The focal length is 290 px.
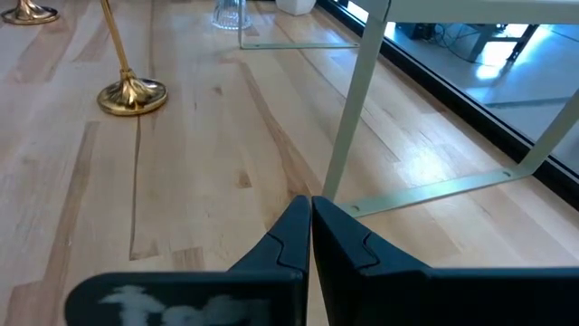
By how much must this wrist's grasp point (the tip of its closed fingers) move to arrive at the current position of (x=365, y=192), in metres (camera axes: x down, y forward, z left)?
(0.006, 0.137, -0.055)

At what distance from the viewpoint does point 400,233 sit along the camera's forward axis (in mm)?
219

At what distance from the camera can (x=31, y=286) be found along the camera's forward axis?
0.163 meters

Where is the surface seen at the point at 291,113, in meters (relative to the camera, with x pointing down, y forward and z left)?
(-0.054, 0.323, -0.005)

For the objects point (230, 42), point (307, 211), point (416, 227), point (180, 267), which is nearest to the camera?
point (307, 211)

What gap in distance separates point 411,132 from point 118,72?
13.60 inches

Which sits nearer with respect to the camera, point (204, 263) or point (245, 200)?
point (204, 263)

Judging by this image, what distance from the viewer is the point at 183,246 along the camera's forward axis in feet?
0.627

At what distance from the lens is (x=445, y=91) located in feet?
1.230

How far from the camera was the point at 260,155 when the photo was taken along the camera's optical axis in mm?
266

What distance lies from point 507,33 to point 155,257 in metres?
3.991

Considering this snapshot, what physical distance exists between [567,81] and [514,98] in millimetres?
834

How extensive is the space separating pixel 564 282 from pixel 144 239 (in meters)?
0.205

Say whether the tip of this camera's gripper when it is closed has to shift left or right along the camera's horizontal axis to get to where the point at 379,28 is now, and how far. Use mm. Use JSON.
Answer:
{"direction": "right", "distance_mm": 34}

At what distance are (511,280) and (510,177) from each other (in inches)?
12.23

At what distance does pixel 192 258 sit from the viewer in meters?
0.186

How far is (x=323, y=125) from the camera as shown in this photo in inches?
12.28

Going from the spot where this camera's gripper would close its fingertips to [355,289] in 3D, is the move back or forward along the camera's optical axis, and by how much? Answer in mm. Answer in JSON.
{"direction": "back", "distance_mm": 46}

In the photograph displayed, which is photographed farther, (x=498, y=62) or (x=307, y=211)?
(x=498, y=62)

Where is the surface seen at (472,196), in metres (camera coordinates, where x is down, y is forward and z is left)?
(0.029, 0.258, -0.164)

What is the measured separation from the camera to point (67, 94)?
0.987ft

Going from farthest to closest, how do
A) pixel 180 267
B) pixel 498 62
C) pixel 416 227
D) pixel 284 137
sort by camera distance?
pixel 498 62, pixel 284 137, pixel 416 227, pixel 180 267

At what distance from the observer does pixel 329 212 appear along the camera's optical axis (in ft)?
0.293

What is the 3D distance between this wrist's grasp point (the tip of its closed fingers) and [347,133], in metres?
0.084

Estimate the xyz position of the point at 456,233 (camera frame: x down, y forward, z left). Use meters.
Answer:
(0.054, 0.225, -0.131)

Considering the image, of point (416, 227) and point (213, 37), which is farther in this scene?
point (213, 37)

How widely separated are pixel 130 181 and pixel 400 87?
346 mm
